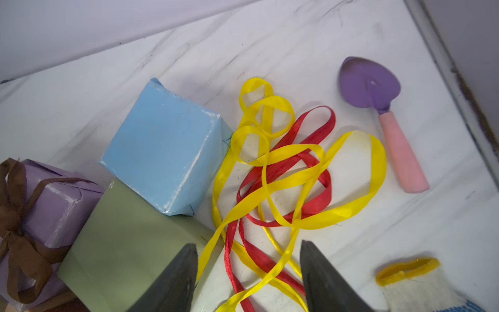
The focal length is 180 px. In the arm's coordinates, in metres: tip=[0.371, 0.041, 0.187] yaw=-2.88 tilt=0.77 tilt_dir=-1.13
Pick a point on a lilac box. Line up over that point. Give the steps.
Lilac box: at (54, 205)
Going straight down, the gripper lands at: (266, 226)
Error right in the image ≈ -0.278 m
Error up in the image ≈ 0.023 m
Image right, in the arm's axes = (cos(yaw), sin(yaw)) = (cos(-2.88), sin(-2.88)) = (-0.966, -0.259)
Image up, in the arm's axes = (-sin(yaw), cos(yaw)) = (0.259, -0.966)
Move = error right × image right + error up × image up = -0.278 × (-0.966, -0.259) + 0.023 × (0.259, -0.966) = (0.275, 0.050) m
Target = tip + move = (0.371, 0.041) + (0.275, 0.050) = (0.646, 0.091) m
Length of the move = √(0.275² + 0.050²) = 0.280 m
Already lined up (within 0.02 m)? 0.280 ≥ 0.02, so no
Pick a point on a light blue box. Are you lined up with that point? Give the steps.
Light blue box: at (164, 145)
Going straight down, the gripper lands at: (266, 226)
Error right in the image ≈ -0.123 m
Error up in the image ≈ 0.092 m
Image right, in the arm's axes = (cos(yaw), sin(yaw)) = (cos(-2.88), sin(-2.88)) = (-0.966, -0.259)
Image up, in the arm's axes = (-sin(yaw), cos(yaw)) = (0.259, -0.966)
Move = error right × image right + error up × image up = -0.123 × (-0.966, -0.259) + 0.092 × (0.259, -0.966) = (0.143, -0.057) m
Target = tip + move = (0.371, 0.041) + (0.143, -0.057) = (0.514, -0.016) m
Length of the move = √(0.143² + (-0.057)²) = 0.154 m
Lined up (within 0.02 m)? 0.154 ≥ 0.02, so no
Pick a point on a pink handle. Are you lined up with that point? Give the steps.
Pink handle: at (403, 153)
Going straight down, the gripper lands at: (266, 226)
Error right in the image ≈ 0.177 m
Error up in the image ≈ 0.086 m
Image right, in the arm's axes = (cos(yaw), sin(yaw)) = (cos(-2.88), sin(-2.88)) = (-0.966, -0.259)
Image up, in the arm's axes = (-sin(yaw), cos(yaw)) = (0.259, -0.966)
Move = error right × image right + error up × image up = 0.177 × (-0.966, -0.259) + 0.086 × (0.259, -0.966) = (-0.149, -0.129) m
Target = tip + move = (0.371, 0.041) + (-0.149, -0.129) = (0.222, -0.088) m
Length of the move = √((-0.149)² + (-0.129)²) = 0.197 m
Lined up (within 0.02 m)? 0.197 ≥ 0.02, so no
